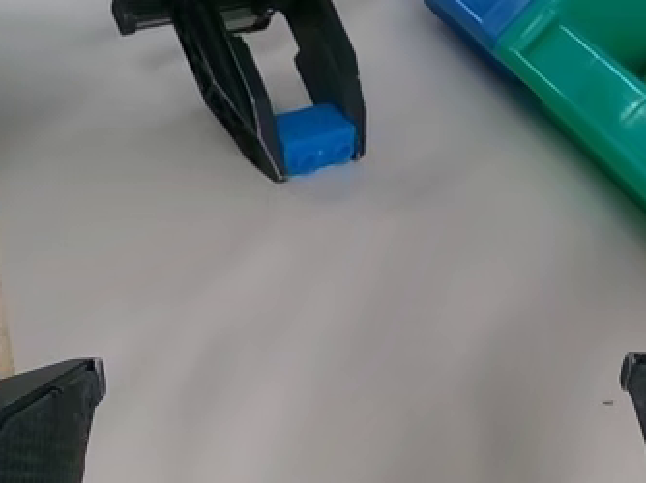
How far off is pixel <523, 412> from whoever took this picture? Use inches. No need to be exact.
Approximately 8 in
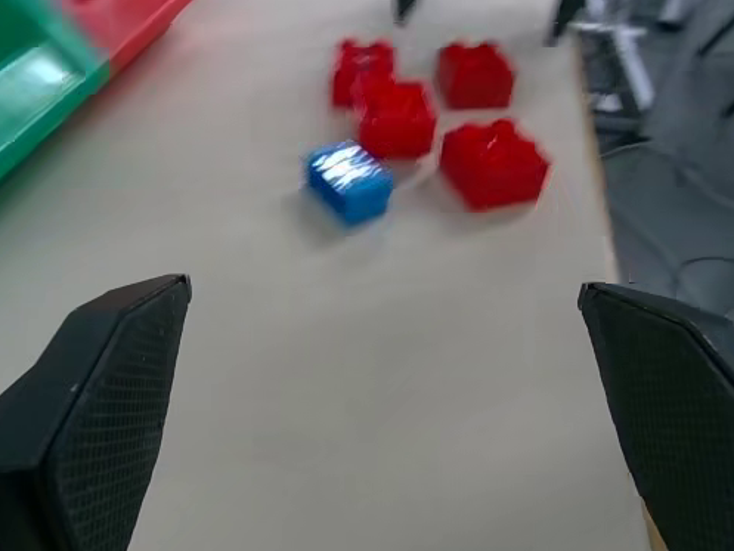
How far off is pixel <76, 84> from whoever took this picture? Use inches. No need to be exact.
Approximately 9 in
